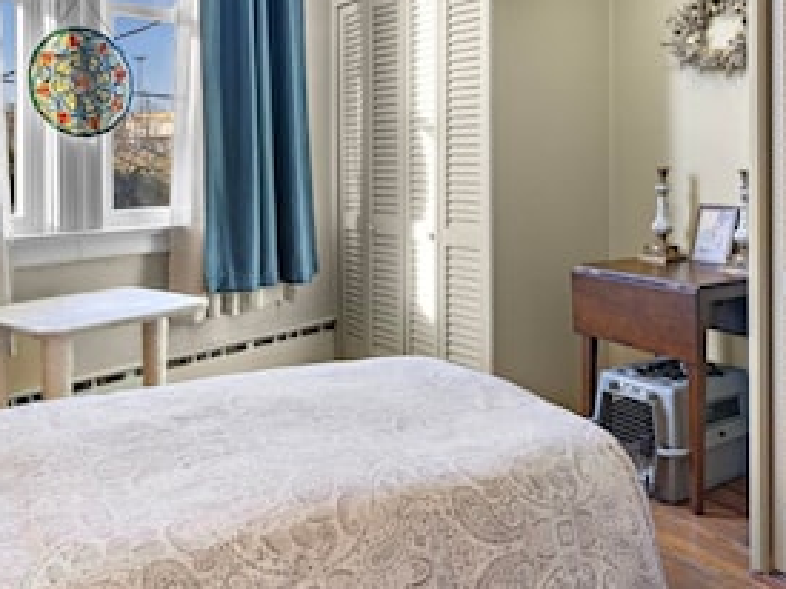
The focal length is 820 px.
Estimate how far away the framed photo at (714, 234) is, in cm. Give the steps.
Opposite edges: (721, 204), (709, 264)
Real size ≈ 22.7 cm
Apparent size = √((721 − 709)² + (264 − 204)²) = 61 px
Depth = focal length × real size ÷ apparent size = 820 × 22.7 ÷ 61 = 305.1 cm
